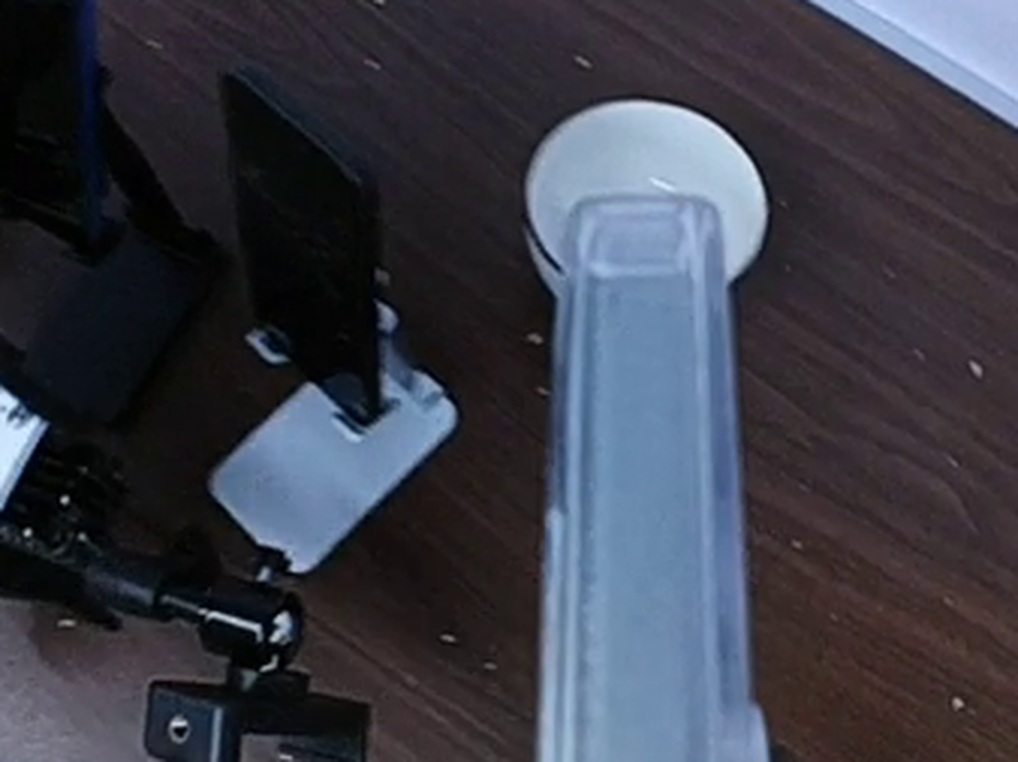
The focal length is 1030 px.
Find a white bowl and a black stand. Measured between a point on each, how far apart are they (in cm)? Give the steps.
White bowl: pixel (624, 146), depth ≈ 50.2 cm
Black stand: pixel (94, 353), depth ≈ 45.7 cm
Difference across the image ≈ 28.5 cm
Depth difference = 50.2 − 45.7 = 4.5 cm
Distance = √(difference across the image² + depth difference²) = √(28.5² + 4.5²) = 28.9 cm
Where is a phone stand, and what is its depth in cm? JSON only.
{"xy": [311, 474], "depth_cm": 44.3}
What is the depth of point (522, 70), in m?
0.583
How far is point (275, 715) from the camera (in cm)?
28.2
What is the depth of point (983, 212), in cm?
56.3
